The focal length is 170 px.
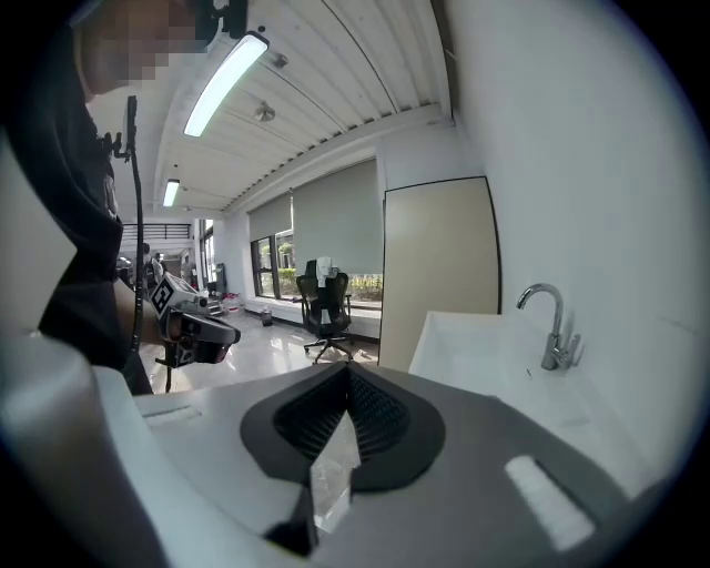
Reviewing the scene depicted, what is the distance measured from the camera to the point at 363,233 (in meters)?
2.346

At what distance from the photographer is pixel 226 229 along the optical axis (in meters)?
4.210

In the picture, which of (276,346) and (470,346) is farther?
(276,346)

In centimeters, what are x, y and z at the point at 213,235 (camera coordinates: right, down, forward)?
(-470.4, -143.5, 479.6)

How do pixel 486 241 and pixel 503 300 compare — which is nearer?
pixel 503 300

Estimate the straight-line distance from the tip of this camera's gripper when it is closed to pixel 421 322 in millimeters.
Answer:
1333

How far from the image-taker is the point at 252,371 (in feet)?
5.409

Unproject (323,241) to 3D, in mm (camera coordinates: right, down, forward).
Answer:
(-425, -592, 2709)

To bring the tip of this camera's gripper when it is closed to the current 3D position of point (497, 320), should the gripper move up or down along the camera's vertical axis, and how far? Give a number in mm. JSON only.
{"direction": "down", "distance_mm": 187}

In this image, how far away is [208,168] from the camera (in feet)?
6.861

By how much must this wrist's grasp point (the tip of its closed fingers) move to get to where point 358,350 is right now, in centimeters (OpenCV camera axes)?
(13.6, 91.5, 200.2)

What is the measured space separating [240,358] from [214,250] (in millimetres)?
4682

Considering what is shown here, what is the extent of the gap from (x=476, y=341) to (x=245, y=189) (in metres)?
4.566

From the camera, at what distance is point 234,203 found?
3670 millimetres

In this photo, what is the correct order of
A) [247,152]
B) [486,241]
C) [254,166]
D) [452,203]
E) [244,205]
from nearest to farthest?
[486,241] < [452,203] < [247,152] < [254,166] < [244,205]

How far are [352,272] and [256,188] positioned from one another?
2811mm

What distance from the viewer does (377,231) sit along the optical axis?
7.333 feet

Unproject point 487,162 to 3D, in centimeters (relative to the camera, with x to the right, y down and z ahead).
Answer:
(107.1, -88.7, 91.9)

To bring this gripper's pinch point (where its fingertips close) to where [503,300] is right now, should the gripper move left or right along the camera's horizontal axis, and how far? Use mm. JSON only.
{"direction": "right", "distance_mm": 1080}

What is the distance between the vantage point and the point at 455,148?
1.416 metres

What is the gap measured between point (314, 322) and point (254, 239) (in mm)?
3130

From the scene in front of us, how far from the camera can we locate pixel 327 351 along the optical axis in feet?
6.910

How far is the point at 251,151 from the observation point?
2.043 metres

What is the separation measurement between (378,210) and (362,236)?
440 mm

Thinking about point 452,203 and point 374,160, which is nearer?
point 452,203

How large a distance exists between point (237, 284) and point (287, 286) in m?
1.837

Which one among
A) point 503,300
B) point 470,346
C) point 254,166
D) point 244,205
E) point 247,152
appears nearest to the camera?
point 470,346
